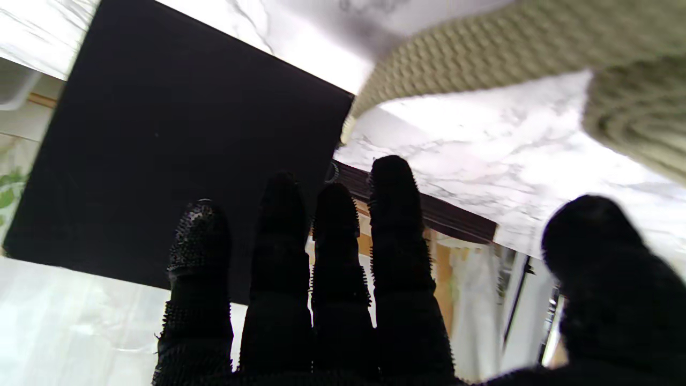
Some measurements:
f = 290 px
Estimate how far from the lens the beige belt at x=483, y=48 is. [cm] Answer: The beige belt at x=483, y=48 sits about 11 centimetres away.
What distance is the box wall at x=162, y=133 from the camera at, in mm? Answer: About 152 millimetres.
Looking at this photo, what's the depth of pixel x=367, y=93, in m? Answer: It's about 0.17 metres away.
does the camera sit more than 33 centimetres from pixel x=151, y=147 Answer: no
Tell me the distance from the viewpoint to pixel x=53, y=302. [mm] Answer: 456 millimetres.
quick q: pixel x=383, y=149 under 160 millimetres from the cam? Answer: no
